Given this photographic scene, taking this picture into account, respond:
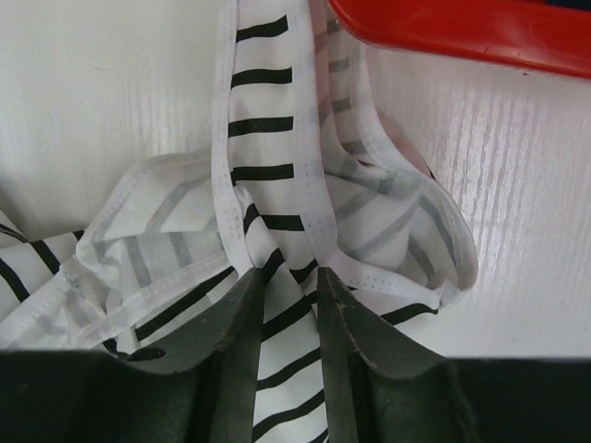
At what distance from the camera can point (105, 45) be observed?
19.1 centimetres

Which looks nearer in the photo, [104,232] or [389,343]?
[389,343]

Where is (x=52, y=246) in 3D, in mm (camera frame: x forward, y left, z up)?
(198, 119, -12)

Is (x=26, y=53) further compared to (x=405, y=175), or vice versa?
(x=26, y=53)

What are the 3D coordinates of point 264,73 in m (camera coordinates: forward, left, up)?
(0.152, 0.012, 0.056)

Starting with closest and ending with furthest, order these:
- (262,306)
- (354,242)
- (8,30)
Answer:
(262,306), (354,242), (8,30)

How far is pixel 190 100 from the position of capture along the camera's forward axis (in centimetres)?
19.0

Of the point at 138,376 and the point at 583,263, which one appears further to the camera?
the point at 583,263

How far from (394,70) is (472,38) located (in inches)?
3.07

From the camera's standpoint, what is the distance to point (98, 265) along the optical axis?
0.595 feet

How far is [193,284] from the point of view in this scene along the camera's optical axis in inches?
6.41

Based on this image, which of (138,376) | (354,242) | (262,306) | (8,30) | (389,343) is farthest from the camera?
(8,30)

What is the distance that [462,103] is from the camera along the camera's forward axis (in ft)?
0.55

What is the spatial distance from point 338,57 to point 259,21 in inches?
1.38

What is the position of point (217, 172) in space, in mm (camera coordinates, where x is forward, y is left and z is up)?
(157, 30, 19)

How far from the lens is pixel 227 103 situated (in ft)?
0.51

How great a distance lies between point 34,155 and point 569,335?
28.3cm

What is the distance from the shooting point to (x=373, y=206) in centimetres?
16.7

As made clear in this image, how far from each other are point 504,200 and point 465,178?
0.77 inches

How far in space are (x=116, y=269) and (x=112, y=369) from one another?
0.517 ft

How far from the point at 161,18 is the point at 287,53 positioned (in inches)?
2.89

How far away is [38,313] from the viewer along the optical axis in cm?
18.9

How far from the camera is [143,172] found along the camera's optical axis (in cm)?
18.4
